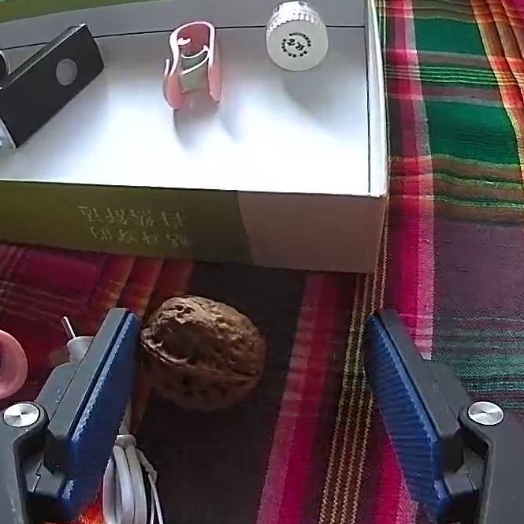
Question: In a horizontally mirrored copy of this shot, the white cap at column 297, row 43 sits on which side of the pink clip at column 192, row 68, right or left?
Answer: left

Question: Is it accurate to tell a viewer of this photo that the pink clip at column 192, row 68 sits on the right side of the white cap at column 297, row 43?
Answer: no

